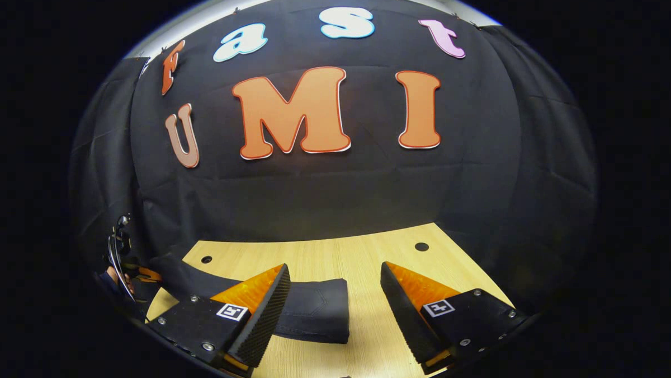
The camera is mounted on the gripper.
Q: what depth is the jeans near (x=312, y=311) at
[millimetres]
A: ~336 millimetres
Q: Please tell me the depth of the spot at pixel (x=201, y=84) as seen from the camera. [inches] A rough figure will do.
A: ~16 inches
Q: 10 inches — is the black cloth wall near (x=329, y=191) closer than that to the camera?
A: no
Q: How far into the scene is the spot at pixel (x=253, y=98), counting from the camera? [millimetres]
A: ~447 millimetres
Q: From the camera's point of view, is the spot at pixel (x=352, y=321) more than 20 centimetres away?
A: yes
